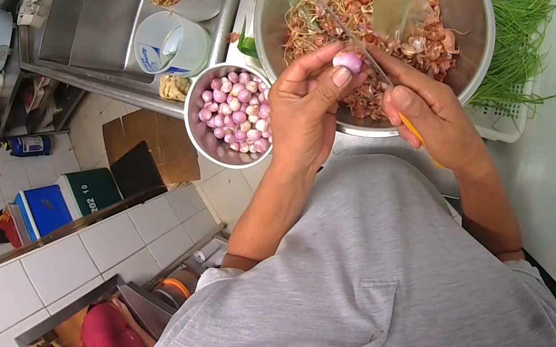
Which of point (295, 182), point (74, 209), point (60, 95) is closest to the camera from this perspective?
point (295, 182)

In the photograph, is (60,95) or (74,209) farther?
(60,95)

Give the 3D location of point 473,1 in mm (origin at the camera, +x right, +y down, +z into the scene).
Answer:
(278, -233, 253)

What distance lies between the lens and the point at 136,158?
1.785m

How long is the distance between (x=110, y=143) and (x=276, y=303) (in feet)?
6.787

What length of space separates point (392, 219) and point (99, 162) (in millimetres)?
2240

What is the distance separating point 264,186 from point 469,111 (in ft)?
1.522

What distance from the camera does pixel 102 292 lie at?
0.844 m

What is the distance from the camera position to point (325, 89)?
0.245 meters

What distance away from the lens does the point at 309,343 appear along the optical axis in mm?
189

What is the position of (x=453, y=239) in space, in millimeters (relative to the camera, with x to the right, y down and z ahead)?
(190, 80, 250)

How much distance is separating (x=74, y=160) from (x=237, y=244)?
2.315 m

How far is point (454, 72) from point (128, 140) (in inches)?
78.23

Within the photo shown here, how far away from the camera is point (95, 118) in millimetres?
1839

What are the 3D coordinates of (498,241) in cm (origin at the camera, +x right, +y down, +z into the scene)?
(28.3, 10.3, 26.3)

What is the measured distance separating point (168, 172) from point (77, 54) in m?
0.988

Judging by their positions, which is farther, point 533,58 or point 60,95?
point 60,95

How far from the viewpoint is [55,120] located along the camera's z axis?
174.7 cm

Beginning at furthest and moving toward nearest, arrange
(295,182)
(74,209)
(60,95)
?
(60,95), (74,209), (295,182)

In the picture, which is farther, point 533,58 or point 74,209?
point 74,209

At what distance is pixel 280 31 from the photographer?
416 mm

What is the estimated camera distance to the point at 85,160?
1940 mm

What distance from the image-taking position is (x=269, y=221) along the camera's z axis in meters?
0.365
